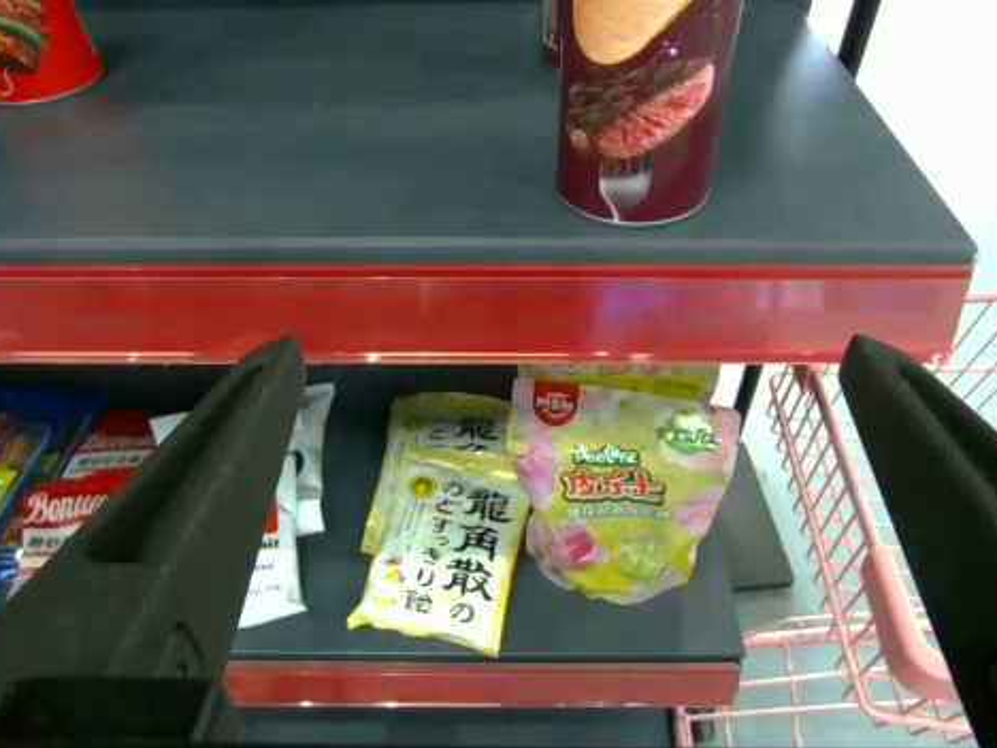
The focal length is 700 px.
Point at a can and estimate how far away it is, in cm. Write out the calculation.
Pixel: (648, 50)
Edge pixels: (561, 110), (721, 113)
Apparent span = sqrt((721 - 561)^2 + (113 - 110)^2) = 160 px
True span ≈ 5.8 cm
Distance from the camera = focal length * true span / apparent span = 700 * 5.8 / 160 = 25.4 cm
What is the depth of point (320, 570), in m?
0.628
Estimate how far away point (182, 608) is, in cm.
8.2
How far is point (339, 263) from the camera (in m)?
0.272
